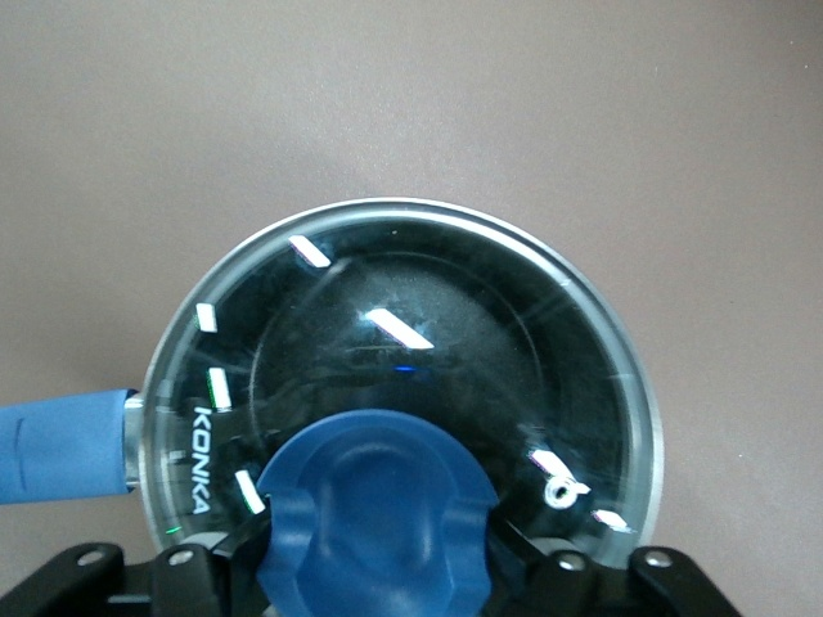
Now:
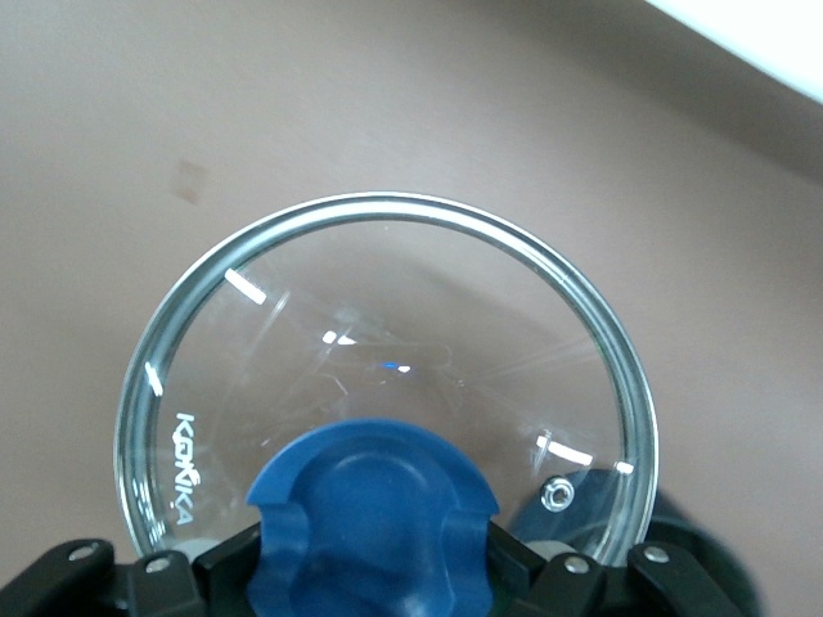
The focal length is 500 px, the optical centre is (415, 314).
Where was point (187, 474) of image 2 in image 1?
moved
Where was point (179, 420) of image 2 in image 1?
moved
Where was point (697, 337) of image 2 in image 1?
[617, 77]
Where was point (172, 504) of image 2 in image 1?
moved
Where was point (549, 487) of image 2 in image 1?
moved
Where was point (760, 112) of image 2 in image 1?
out of view
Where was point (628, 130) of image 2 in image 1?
out of view
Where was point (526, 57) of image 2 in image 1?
out of view
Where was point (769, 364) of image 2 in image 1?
[712, 150]
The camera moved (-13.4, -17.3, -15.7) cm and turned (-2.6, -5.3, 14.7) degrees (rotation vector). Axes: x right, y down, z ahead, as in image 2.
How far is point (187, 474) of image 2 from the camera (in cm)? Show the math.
Match in image 1: it moved, so can't triangulate
Estimated depth ~ 18.2 cm
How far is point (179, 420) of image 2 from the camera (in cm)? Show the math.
Match in image 1: it moved, so can't triangulate
Estimated depth ~ 18.4 cm
